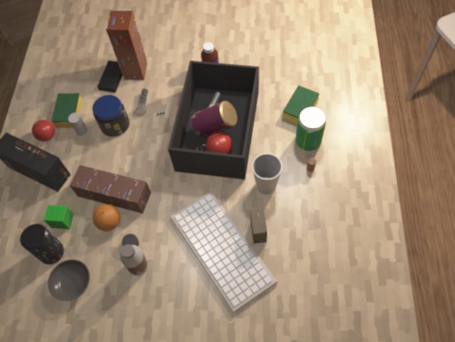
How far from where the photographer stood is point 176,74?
1.508 metres

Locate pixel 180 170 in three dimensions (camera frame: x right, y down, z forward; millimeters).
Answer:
(-129, -1, 1331)

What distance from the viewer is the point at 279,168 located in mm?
1230

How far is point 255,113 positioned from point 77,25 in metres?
0.711

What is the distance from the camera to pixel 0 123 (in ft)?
7.289

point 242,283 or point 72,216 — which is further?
point 72,216

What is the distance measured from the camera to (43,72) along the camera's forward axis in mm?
1540

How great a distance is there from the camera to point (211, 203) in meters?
1.271

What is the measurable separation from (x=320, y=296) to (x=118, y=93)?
2.777 ft

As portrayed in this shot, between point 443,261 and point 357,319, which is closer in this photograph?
point 357,319

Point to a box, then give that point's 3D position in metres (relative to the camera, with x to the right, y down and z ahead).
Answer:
(110, 78), at (-0.363, -0.288, 1.489)

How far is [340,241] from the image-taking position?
122.1 cm

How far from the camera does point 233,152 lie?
135.9cm

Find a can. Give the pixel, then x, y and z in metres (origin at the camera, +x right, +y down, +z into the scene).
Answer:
(214, 119), at (-0.035, -0.138, 1.284)

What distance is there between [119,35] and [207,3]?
437mm

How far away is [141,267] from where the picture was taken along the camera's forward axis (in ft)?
3.834

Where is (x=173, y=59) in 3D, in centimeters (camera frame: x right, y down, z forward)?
(-17.2, -35.7, 153.8)

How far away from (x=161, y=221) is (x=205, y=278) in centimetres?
19.6

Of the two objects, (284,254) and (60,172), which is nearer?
(284,254)
